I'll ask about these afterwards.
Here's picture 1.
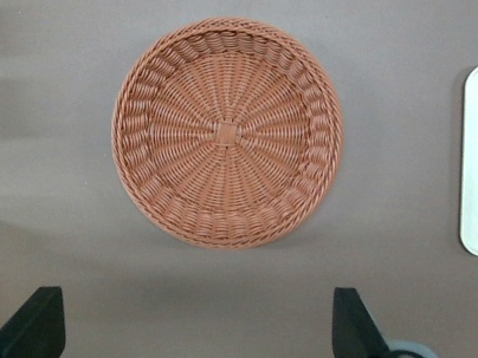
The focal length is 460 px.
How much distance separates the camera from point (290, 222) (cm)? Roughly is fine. 59
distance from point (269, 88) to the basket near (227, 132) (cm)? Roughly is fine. 8
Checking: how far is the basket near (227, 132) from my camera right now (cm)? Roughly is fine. 62
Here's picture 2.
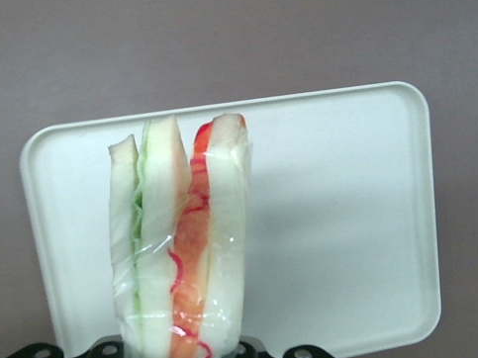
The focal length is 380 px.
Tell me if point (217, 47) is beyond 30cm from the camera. yes
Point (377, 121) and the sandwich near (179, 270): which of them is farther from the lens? point (377, 121)
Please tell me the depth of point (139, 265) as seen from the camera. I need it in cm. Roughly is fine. 11
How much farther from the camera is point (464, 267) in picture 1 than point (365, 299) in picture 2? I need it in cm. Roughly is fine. 26
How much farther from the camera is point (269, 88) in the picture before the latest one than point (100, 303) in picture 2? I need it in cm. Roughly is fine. 26
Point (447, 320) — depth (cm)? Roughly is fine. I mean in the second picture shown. 41
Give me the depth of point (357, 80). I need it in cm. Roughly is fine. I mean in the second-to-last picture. 62
